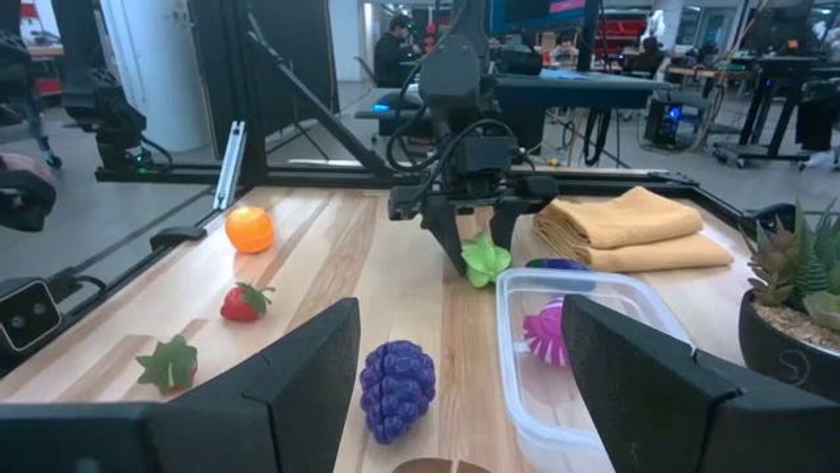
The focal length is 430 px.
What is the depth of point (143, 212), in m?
2.949
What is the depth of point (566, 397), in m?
0.302
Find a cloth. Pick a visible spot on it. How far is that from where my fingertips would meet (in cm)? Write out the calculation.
Where the fingertips would meet: pixel (462, 312), depth ≈ 10.9 cm
Cloth: pixel (628, 234), depth ≈ 48.7 cm
Ahead = object depth − fingertip depth = 48.7 − 10.9 = 37.8 cm
Right of the fingertips ≈ 22.6 cm
Down from the fingertips ≈ -2.5 cm
Total distance = √(ahead² + right² + down²) = √(37.8² + 22.6² + (-2.5)²) = 44.1 cm
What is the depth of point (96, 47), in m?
0.671
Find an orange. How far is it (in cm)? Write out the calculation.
Position in the image: (250, 227)
Opposite edges: (245, 208), (254, 253)
Span in the image = √((254 − 245)² + (253 − 208)²) = 46 px
Actual span ≈ 5.3 cm
Distance from the camera = focal length × actual span / span in the image = 430 × 5.3 / 46 = 49.5 cm
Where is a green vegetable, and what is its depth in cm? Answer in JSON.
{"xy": [486, 256], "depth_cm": 42.5}
